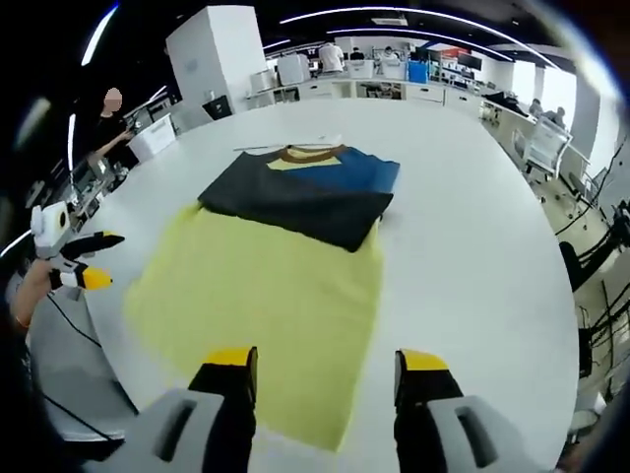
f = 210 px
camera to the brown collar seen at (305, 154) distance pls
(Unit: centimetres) 37.7 cm
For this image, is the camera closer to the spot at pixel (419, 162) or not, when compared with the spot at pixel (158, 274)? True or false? false
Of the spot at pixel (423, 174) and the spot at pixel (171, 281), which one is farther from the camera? the spot at pixel (423, 174)
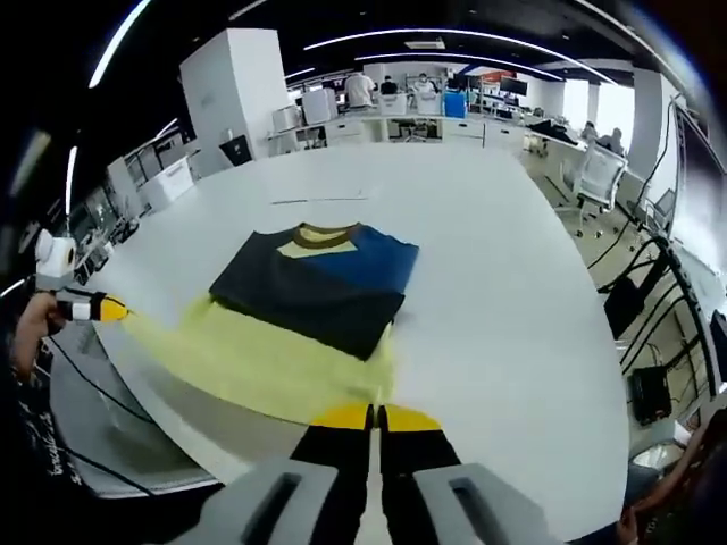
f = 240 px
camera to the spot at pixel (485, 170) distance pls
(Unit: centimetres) 61.7 cm
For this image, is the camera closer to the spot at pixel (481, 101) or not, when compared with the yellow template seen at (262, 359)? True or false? false
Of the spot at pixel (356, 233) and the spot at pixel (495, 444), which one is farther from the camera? the spot at pixel (356, 233)
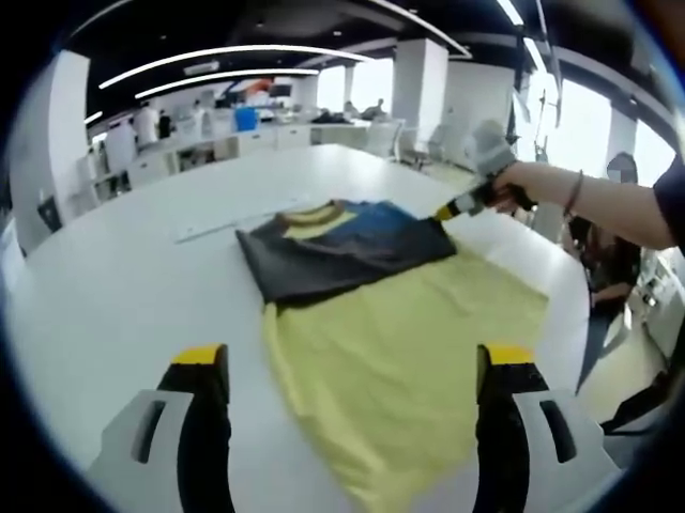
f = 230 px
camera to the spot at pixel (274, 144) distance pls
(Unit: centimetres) 200.9 cm
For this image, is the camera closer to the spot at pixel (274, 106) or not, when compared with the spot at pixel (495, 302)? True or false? false
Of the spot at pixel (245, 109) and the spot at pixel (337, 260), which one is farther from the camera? the spot at pixel (245, 109)
